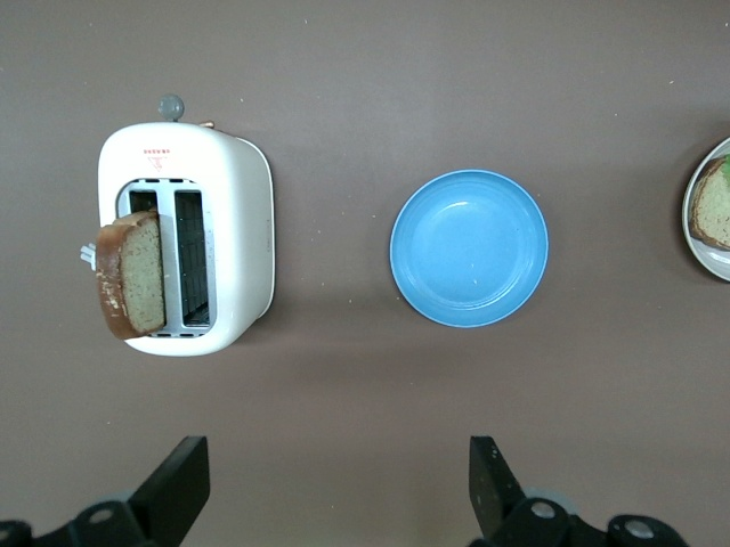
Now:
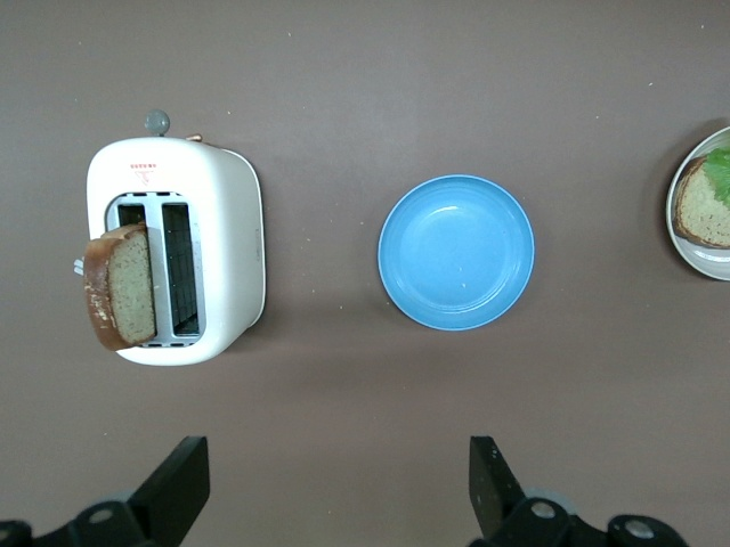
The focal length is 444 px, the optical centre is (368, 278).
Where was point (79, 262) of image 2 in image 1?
[86, 249]
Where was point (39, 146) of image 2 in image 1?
[47, 129]
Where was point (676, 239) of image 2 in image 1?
[692, 241]
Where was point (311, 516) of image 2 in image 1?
[314, 510]
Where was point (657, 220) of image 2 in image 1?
[673, 221]
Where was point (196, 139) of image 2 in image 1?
[209, 126]
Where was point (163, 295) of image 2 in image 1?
[174, 284]
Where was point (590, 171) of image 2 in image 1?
[606, 169]
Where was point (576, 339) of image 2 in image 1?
[586, 338]
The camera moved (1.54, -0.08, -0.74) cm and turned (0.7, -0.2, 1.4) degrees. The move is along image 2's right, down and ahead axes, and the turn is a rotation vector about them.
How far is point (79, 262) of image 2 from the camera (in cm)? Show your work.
In image 1: (86, 249)
Lens distortion: small
Without the rotation = (86, 249) rotated by (-0.7, 0.2, -1.4) degrees = (88, 261)
Shift in x = 88 − 79 = 9 px, too small to triangulate
Estimated depth ≈ 55.7 cm
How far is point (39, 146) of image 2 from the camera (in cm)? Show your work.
In image 1: (47, 129)
Lens distortion: small
Without the rotation = (47, 129) rotated by (-0.7, 0.2, -1.4) degrees = (47, 143)
Shift in x = 47 − 39 = 8 px, too small to triangulate
Estimated depth ≈ 55.5 cm
